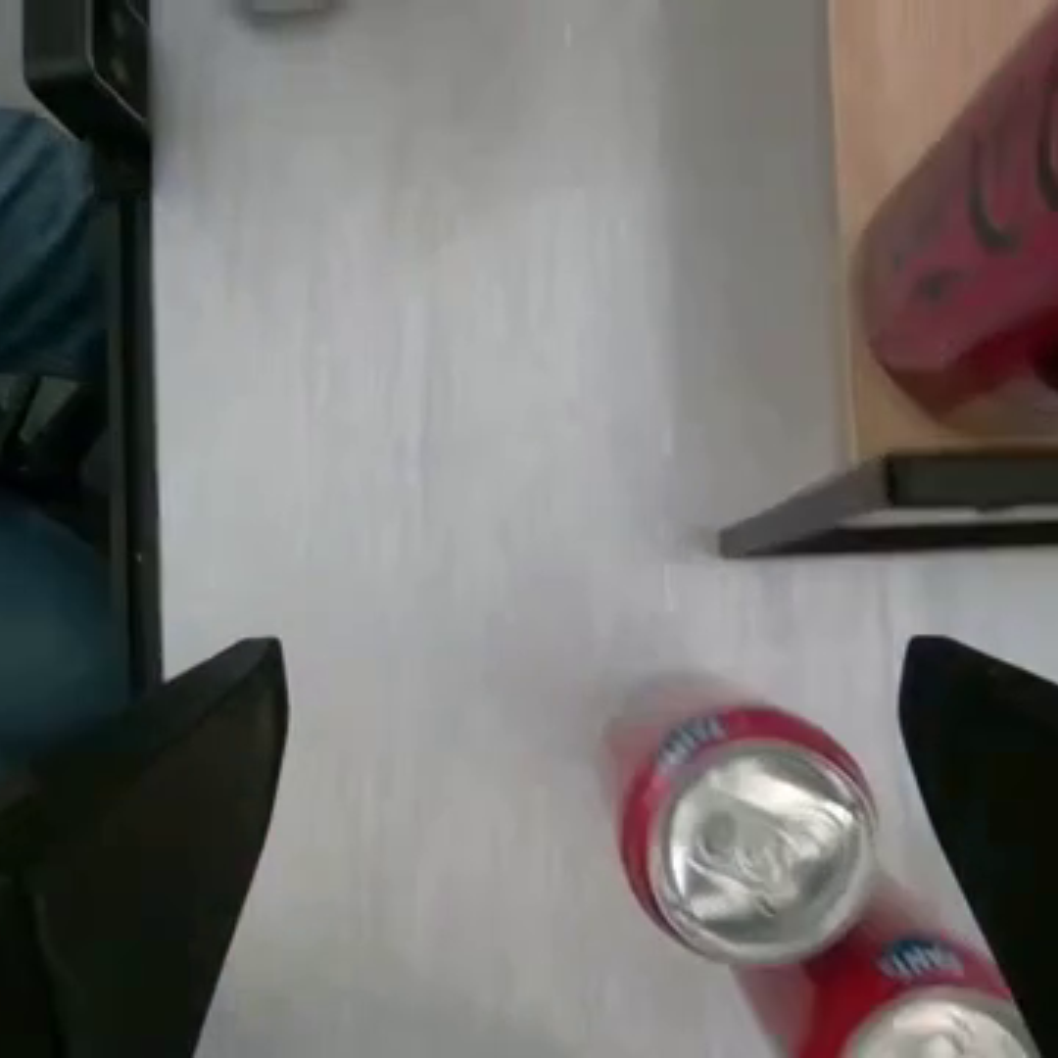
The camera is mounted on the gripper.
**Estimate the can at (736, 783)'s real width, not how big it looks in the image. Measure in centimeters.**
I'd estimate 6.2 centimeters.

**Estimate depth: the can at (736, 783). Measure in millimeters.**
I'd estimate 232 millimeters.

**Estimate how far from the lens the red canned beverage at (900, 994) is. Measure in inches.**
Close to 8.7 inches.

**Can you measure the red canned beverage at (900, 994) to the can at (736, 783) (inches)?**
It's about 2.4 inches.

